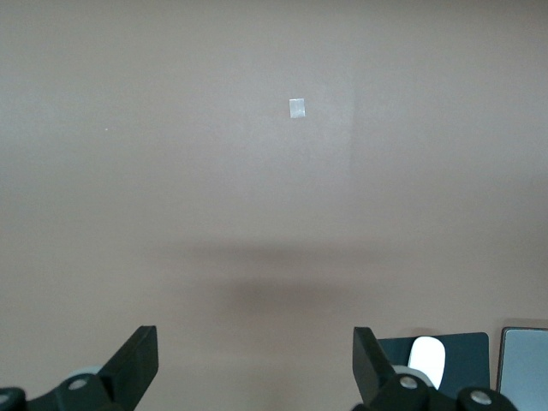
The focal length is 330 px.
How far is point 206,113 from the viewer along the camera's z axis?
1.806 feet

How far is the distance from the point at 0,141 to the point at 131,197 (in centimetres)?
24.9

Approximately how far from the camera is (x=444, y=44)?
0.52 meters

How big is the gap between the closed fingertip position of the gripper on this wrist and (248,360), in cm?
48.1

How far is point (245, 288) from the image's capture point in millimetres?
581

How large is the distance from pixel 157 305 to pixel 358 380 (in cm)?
52.7

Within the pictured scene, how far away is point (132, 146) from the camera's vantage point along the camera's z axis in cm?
56.3

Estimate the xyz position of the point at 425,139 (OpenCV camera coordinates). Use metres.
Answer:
(0.243, -0.114, 0.538)

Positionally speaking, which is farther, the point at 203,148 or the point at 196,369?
the point at 196,369

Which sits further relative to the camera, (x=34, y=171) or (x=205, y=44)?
(x=34, y=171)

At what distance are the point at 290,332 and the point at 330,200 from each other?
0.797 ft

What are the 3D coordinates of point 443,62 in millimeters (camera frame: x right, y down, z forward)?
(266, -234, 523)

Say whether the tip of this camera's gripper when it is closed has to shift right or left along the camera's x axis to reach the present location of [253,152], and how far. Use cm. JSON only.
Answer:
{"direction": "left", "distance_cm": 2.8}

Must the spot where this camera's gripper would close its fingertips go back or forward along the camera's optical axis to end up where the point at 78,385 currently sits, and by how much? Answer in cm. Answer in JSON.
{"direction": "back", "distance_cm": 6.1}

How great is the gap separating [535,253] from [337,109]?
0.41 metres

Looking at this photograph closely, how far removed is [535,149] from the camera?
53.2 centimetres

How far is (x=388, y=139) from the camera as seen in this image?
0.54 metres

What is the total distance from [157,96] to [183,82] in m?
0.05

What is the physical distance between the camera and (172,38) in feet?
1.77

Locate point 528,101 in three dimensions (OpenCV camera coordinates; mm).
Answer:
(401, -172, 524)

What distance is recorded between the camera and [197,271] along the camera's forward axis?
58.1cm

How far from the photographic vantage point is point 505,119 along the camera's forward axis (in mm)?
529

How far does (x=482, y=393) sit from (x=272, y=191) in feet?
1.56

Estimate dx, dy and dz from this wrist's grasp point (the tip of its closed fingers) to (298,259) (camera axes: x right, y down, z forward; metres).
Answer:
(0.048, 0.023, 0.406)
